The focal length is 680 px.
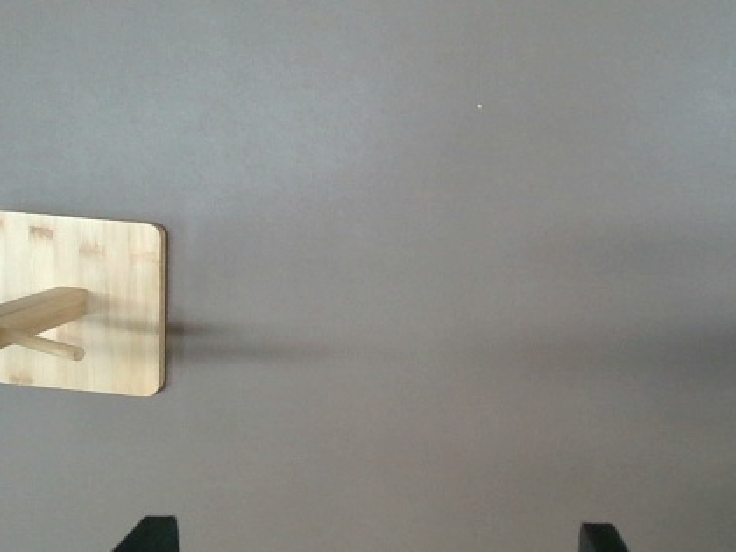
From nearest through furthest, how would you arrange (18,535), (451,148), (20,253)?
(451,148)
(20,253)
(18,535)

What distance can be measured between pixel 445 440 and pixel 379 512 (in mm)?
98

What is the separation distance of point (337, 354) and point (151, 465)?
0.21m

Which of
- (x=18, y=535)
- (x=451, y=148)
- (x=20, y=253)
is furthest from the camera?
(x=18, y=535)

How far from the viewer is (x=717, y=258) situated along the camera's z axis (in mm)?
579

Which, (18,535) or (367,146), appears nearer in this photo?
(367,146)

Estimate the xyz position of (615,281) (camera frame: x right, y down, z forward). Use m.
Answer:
(0.222, 0.005, 0.592)

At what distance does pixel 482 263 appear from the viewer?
603 mm

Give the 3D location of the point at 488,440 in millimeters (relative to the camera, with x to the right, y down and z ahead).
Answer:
(113, 155, 626)

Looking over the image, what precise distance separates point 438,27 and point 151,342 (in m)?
0.38

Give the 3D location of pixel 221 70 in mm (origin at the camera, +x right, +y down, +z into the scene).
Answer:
(-125, -176, 604)

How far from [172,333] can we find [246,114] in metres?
0.21

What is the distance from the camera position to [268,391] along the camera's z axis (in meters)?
0.64

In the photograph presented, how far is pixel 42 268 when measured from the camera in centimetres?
64.2

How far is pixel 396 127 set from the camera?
0.59m

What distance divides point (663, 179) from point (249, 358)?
40.5cm

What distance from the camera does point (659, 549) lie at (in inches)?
24.53

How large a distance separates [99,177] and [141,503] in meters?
0.32

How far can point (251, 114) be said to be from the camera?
1.992 feet

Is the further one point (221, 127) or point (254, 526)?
point (254, 526)

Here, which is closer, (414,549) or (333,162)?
(333,162)

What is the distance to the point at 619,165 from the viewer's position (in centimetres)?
57.8

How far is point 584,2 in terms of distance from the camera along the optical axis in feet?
1.84
